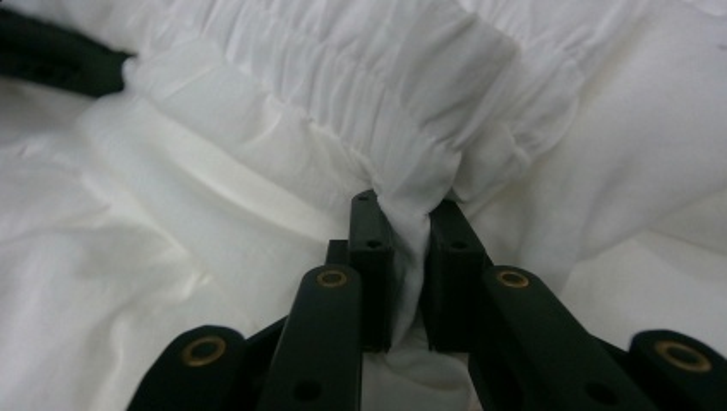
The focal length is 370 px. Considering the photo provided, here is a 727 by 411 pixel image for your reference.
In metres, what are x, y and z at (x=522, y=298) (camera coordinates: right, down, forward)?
(0.029, 0.017, 0.067)

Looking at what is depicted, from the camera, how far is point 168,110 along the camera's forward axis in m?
0.155

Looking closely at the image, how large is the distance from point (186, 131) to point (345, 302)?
0.394ft

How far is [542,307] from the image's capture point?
0.210 ft

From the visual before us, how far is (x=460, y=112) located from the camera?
103 millimetres

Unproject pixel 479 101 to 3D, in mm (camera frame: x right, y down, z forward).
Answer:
(32, -28, 101)

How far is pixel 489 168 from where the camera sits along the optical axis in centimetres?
10.8

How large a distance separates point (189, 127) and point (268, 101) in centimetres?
3.4

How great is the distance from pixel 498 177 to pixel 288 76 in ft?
0.292

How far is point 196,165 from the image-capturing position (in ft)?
0.465

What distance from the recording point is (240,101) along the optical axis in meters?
0.153

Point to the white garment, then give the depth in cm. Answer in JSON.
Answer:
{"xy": [420, 182], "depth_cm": 10.3}

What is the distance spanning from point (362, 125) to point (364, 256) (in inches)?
2.29

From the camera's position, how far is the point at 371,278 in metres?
0.080

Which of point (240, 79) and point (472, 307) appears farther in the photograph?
point (240, 79)

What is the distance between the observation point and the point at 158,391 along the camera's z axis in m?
0.049

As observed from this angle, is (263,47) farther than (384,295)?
Yes
